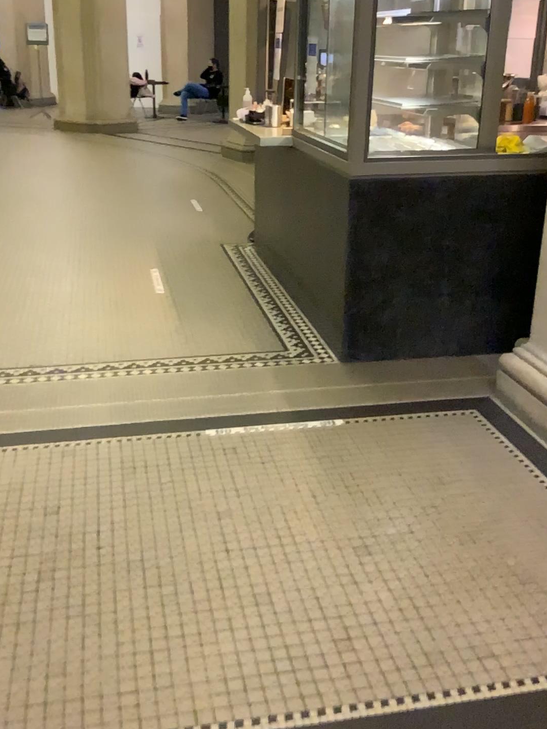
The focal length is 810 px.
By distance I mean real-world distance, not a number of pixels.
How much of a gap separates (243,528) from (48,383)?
1537 mm

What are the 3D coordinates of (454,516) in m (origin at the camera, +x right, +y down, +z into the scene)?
(0.62, 0.52, 2.84)

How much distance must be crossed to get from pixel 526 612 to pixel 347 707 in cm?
65

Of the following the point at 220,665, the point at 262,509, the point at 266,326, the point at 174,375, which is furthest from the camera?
the point at 266,326

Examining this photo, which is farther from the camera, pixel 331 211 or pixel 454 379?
pixel 331 211

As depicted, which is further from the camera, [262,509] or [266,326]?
[266,326]

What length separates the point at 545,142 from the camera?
363 centimetres

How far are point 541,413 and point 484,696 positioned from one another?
155cm

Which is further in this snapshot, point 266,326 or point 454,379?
point 266,326

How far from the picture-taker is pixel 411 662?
7.17 ft

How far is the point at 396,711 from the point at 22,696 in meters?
0.92

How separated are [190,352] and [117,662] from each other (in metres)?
2.25

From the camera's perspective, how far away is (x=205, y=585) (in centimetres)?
246

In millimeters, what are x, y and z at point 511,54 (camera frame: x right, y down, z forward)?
(1138, -1483, 3841)

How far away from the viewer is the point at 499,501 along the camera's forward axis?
2.94 m

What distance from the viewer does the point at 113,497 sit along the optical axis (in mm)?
2907

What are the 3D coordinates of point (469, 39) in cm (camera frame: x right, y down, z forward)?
(100, -165, 407)

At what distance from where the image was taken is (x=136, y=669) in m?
2.14

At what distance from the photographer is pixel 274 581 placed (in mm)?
2485

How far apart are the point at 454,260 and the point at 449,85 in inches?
43.9

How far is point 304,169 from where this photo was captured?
14.9 feet

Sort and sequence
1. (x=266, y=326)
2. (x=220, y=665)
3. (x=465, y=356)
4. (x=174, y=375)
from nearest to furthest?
(x=220, y=665) < (x=174, y=375) < (x=465, y=356) < (x=266, y=326)

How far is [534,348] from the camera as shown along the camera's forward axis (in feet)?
11.5
